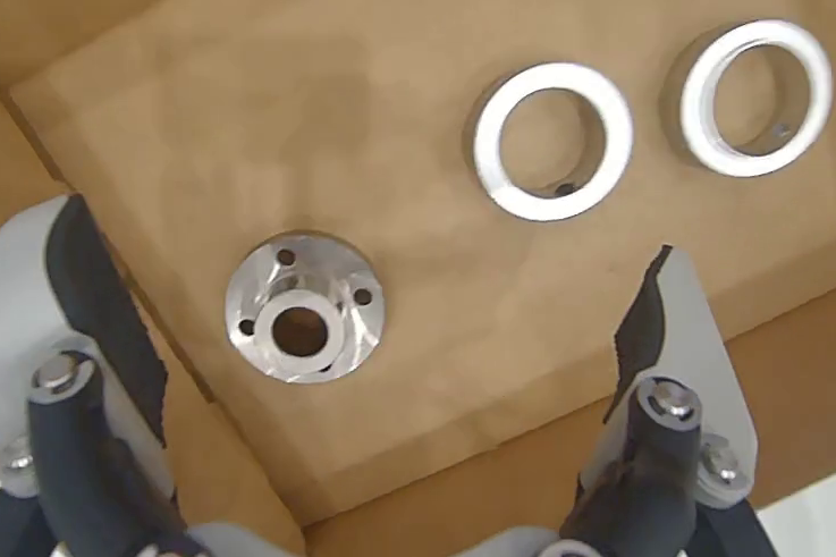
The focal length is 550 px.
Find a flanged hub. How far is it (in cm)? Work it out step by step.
Position in the image: (303, 322)
Edge pixels: (226, 308), (383, 308)
Apparent size = 383 − 226 = 157 px
True size ≈ 5.5 cm
Distance from the camera = focal length × true size / apparent size = 550 × 5.5 / 157 = 19.3 cm
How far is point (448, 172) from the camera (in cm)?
18.6
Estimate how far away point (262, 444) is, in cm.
21.1
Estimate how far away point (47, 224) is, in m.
0.099
